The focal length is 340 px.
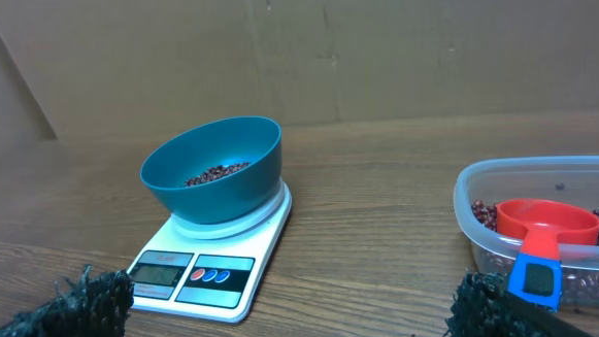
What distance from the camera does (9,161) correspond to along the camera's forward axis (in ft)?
2.752

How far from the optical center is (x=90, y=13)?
2.204 feet

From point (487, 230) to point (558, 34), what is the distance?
0.409 metres

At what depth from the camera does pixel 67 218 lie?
523 mm

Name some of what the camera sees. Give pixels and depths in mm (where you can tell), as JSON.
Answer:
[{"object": "scale", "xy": [211, 277], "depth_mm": 331}, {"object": "bowl", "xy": [213, 174]}, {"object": "tub", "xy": [485, 236], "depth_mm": 240}]

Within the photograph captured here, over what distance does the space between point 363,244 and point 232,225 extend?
142mm

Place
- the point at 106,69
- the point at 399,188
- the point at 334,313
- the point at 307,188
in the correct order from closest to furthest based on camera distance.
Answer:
the point at 334,313 < the point at 399,188 < the point at 307,188 < the point at 106,69

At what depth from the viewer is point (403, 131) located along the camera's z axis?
562 millimetres

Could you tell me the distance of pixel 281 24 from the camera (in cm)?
58.0

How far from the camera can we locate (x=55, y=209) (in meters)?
0.559

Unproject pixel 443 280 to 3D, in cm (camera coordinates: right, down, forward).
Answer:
(12.9, 10.1, 30.0)

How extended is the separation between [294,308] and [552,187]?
0.258 m

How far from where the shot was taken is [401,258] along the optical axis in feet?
1.086

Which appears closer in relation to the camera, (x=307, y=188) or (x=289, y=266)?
(x=289, y=266)

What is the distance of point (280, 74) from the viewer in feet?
2.069

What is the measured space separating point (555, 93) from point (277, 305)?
523mm

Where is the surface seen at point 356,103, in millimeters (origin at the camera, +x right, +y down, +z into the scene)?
(104, -120, 619)

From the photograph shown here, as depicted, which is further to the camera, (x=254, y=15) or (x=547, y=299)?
(x=254, y=15)
